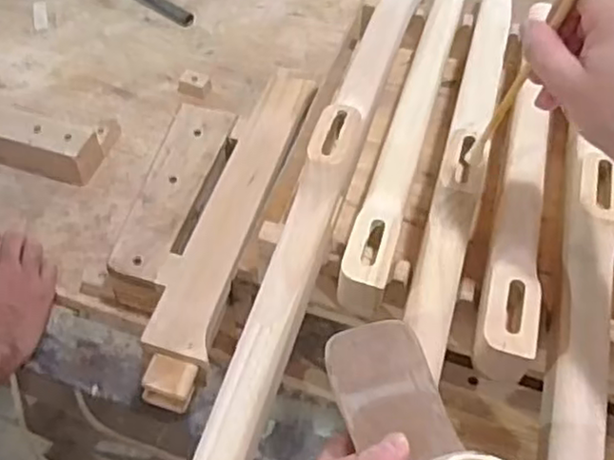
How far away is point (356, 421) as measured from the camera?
0.395m

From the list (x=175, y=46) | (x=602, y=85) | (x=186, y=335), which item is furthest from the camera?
(x=175, y=46)

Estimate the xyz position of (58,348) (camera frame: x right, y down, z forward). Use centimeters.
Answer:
(-27.1, 12.7, 71.5)

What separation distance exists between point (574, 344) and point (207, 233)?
0.329 m

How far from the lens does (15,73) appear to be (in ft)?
3.072

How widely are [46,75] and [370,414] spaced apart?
770 mm

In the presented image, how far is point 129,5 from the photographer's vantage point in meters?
1.037

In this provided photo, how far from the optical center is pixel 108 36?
99.8 cm

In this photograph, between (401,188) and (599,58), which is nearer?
(599,58)

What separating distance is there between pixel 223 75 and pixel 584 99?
0.674m

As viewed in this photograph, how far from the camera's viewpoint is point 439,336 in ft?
1.478

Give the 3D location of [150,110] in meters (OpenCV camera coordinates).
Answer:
(-0.221, -0.169, 0.897)

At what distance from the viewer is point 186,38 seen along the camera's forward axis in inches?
39.34

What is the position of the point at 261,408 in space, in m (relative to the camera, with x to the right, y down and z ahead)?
(-0.030, 0.112, 0.434)

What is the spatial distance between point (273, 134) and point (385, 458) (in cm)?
39.7

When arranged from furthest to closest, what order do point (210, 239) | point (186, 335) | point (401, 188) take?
point (210, 239), point (186, 335), point (401, 188)

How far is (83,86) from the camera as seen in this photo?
931 mm

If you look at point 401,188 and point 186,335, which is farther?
point 186,335

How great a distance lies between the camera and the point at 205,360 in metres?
0.552

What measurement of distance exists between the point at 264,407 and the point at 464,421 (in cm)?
29.9

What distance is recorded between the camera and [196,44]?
993 mm

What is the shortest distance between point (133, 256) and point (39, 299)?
13.5 centimetres

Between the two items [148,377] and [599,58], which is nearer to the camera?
[599,58]
